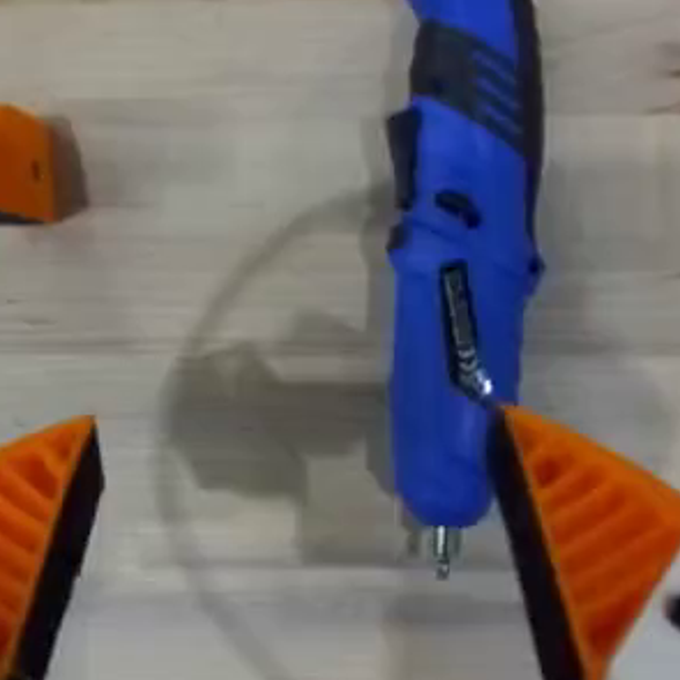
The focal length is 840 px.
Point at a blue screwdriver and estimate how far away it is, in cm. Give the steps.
Location: (466, 125)
Opposite edges: (395, 284), (535, 284)
Span in pixels = 535 - 395 = 140 px
Real span: about 5.0 cm
Distance from the camera = focal length * real span / span in pixels = 840 * 5.0 / 140 = 30.0 cm
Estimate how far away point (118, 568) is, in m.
0.358
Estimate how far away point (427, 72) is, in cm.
29.3
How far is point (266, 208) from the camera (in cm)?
33.4
